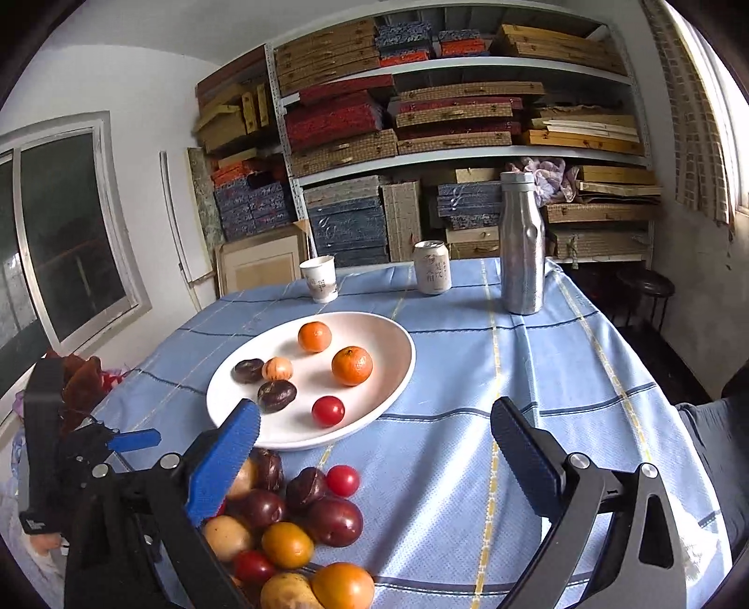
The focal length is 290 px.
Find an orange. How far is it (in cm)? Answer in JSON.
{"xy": [352, 364], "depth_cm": 30.6}
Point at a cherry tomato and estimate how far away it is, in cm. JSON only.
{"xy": [341, 479], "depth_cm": 19.9}
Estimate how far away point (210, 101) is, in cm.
116.4
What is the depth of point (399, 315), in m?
0.472
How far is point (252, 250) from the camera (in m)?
1.453
